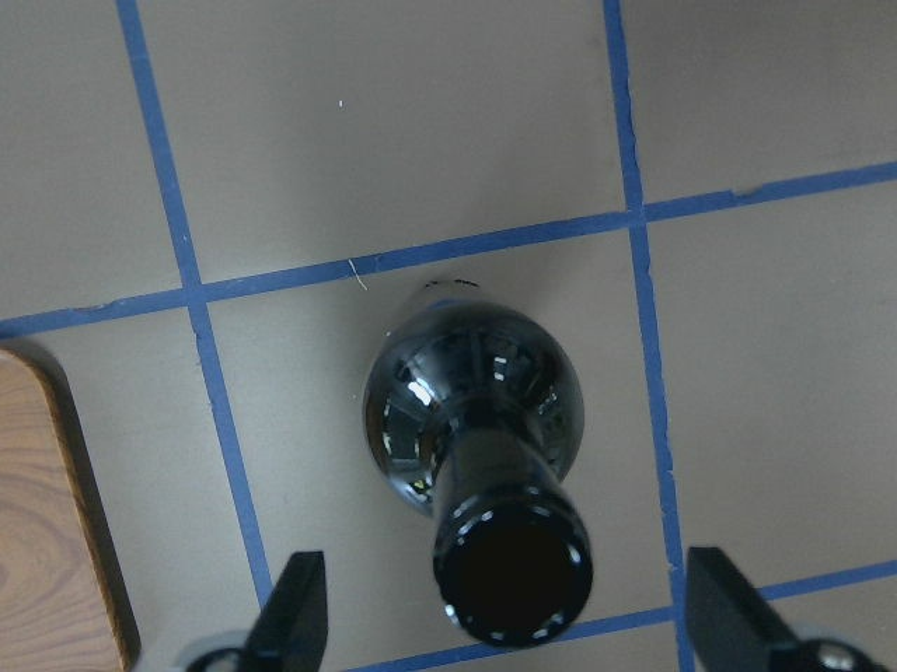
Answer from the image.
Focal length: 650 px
Prompt: What's the approach-axis offset to the bottle @ column 471, row 395 from the fingertips, in cm?
Response: 2.8 centimetres.

Prompt: Looking at this wrist-camera photo, should the end effector go up or down to be pointed right at the bottle @ column 471, row 395?
Response: Up.

